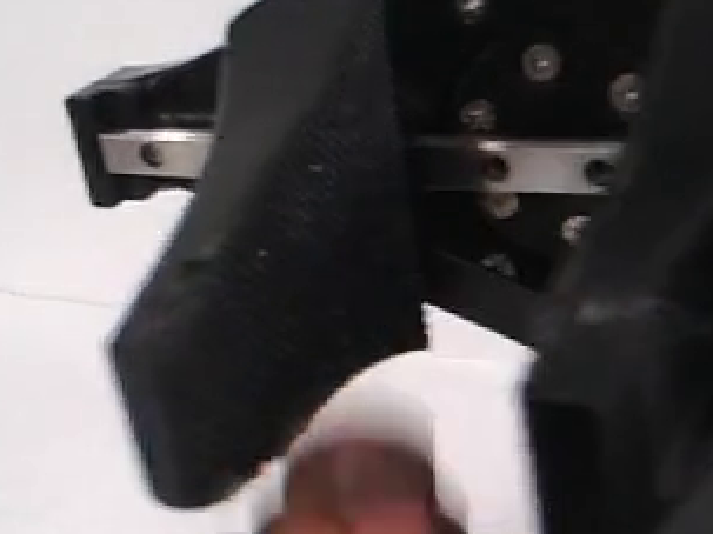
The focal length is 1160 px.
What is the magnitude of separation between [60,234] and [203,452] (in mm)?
616

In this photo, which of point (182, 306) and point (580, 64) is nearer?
point (182, 306)

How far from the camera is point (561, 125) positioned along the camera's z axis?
180 mm

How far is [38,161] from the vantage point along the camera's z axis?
0.70 m

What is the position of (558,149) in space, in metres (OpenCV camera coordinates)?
(0.031, -0.018, 0.177)

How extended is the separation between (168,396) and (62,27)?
57.6cm

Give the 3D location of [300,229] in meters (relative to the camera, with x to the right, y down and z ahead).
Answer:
(-0.007, -0.005, 0.143)

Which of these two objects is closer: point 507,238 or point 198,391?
point 198,391

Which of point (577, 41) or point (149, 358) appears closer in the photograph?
point (149, 358)

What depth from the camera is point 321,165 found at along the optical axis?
0.485 ft

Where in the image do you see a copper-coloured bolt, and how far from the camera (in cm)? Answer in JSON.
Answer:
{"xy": [361, 492], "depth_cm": 10.4}

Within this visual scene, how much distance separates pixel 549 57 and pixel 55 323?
58.6 centimetres

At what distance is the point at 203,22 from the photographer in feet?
2.10

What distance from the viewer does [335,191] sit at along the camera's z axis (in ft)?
0.49

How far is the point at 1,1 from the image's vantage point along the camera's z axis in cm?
66.0

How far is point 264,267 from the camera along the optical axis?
0.14 meters

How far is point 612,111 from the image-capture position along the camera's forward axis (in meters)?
0.17
